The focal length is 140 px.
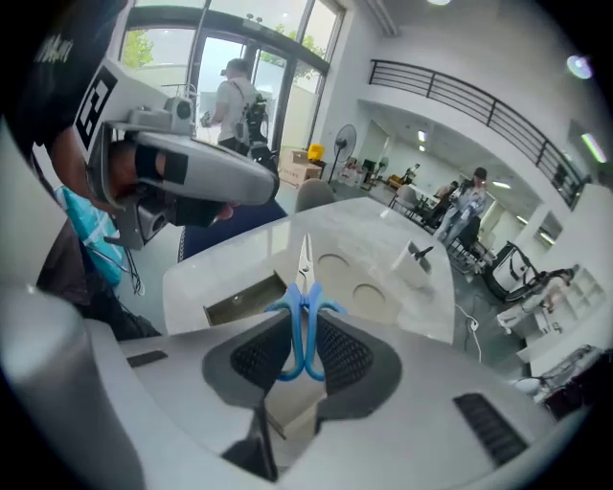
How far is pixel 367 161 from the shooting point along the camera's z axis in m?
4.785

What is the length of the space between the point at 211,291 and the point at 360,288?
0.316 meters

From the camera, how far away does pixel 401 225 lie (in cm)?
73.6

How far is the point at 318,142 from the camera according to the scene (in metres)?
2.902

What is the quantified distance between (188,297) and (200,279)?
1.83 inches

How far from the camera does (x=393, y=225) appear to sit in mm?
698

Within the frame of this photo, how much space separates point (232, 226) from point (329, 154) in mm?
3779

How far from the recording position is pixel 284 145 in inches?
107.56

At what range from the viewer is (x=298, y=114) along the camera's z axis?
241.4cm

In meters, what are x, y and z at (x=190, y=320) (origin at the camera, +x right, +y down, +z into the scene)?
(-0.217, 0.145, 0.200)

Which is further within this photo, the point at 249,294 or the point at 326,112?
the point at 326,112

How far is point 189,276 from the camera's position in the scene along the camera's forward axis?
0.262m

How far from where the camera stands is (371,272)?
40.1cm

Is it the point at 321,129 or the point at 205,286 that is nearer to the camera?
the point at 205,286

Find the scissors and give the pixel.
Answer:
(304, 329)

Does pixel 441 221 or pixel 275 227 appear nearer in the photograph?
pixel 275 227

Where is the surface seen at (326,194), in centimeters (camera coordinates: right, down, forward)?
(10.4, -27.3, 80.9)

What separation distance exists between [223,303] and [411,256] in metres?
0.489
